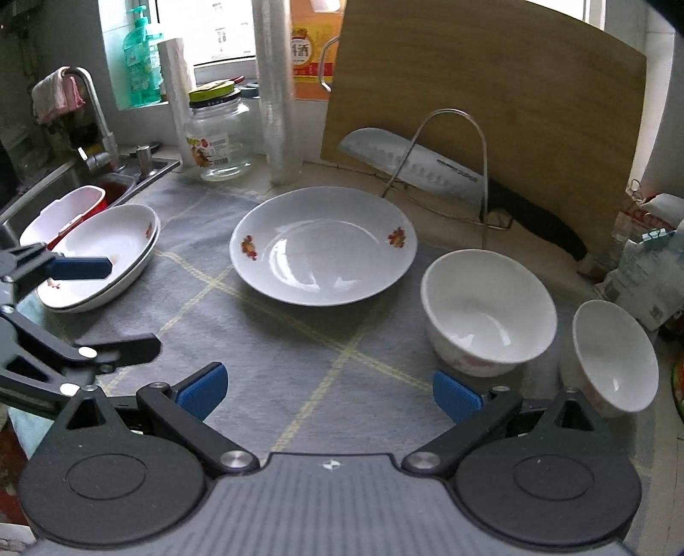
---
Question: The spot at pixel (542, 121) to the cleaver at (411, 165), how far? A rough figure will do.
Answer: about 0.15 m

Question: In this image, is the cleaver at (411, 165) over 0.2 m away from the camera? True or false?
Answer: true

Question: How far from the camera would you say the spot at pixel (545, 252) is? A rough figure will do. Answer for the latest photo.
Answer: about 0.33 m

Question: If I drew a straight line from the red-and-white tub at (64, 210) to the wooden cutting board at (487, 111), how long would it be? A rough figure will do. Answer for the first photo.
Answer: about 0.79 m

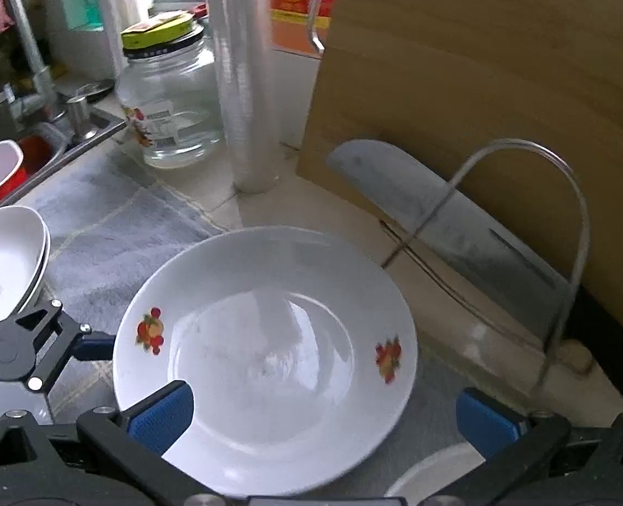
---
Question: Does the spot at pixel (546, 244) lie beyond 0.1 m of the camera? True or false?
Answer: true

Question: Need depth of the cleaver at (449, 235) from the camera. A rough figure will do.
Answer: about 0.23 m

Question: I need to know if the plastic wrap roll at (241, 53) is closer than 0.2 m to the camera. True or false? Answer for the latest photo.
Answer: false

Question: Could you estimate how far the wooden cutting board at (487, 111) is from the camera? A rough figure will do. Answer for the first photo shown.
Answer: about 0.26 m

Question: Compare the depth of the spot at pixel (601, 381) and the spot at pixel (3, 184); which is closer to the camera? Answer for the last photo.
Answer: the spot at pixel (601, 381)

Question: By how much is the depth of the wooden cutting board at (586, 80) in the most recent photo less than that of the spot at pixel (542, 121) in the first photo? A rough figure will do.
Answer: 0.08 m

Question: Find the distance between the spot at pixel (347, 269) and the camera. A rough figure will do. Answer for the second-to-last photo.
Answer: about 0.31 m

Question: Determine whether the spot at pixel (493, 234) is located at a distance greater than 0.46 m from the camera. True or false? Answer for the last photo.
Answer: false

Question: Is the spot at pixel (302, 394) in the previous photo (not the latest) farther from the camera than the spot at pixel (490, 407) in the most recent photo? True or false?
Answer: true

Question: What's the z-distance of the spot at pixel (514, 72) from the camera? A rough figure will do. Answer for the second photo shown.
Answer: about 0.18 m

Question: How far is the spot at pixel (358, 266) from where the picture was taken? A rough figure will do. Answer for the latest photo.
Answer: about 0.27 m

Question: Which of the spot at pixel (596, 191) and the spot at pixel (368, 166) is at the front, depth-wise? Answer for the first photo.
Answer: the spot at pixel (596, 191)

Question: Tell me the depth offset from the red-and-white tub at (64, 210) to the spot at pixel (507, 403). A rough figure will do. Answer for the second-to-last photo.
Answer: about -0.42 m

